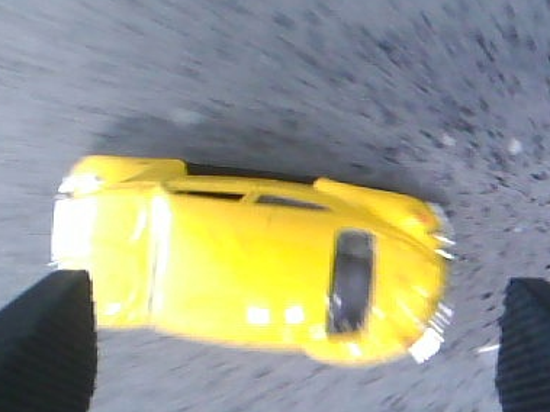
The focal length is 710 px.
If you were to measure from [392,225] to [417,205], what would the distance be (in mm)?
11

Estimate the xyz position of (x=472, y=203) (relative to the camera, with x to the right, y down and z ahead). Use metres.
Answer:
(0.055, -0.001, 0.198)

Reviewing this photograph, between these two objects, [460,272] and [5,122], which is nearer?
[460,272]

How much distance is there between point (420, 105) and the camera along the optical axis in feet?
0.653

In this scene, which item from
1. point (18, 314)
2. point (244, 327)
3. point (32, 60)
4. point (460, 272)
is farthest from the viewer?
point (32, 60)

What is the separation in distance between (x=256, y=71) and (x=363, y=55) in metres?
0.032

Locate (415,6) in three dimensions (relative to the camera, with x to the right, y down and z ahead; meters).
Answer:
(0.040, -0.056, 0.197)

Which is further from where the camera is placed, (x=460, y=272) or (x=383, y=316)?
(x=460, y=272)

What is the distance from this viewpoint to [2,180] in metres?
0.234

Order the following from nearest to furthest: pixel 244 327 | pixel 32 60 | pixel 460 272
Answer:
pixel 244 327, pixel 460 272, pixel 32 60

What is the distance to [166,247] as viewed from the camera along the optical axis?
173mm

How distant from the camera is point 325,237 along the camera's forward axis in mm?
173

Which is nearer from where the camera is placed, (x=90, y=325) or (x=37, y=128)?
(x=90, y=325)

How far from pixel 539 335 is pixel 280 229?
7.9 cm

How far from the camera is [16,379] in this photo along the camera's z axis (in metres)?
0.087

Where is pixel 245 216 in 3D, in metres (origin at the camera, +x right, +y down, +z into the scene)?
(-0.007, 0.003, 0.173)

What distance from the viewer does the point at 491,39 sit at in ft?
0.631

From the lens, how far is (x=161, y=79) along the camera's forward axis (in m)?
0.218

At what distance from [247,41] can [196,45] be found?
0.053ft

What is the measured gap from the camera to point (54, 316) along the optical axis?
0.097 m

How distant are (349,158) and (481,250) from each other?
0.147 ft

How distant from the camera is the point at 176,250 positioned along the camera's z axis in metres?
0.172
